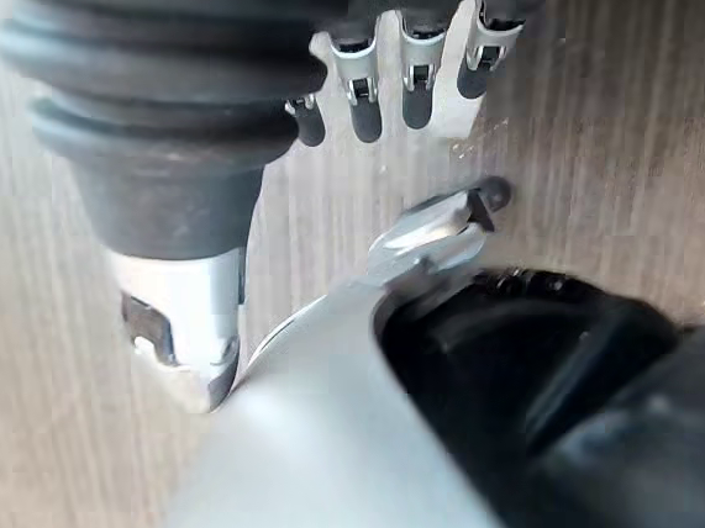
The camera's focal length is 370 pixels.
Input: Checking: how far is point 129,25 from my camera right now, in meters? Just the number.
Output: 0.038
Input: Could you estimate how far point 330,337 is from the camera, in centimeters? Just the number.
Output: 6.9
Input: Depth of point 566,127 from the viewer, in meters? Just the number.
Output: 0.522
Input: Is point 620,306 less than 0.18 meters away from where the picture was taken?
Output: Yep
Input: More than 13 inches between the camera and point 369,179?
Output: Yep
